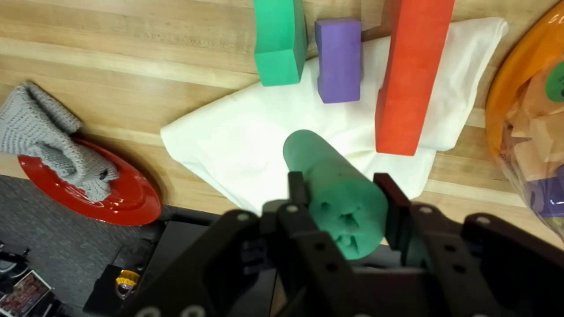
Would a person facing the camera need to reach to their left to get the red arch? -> yes
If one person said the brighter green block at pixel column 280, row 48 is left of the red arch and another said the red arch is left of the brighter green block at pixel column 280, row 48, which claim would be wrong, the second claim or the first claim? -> the second claim
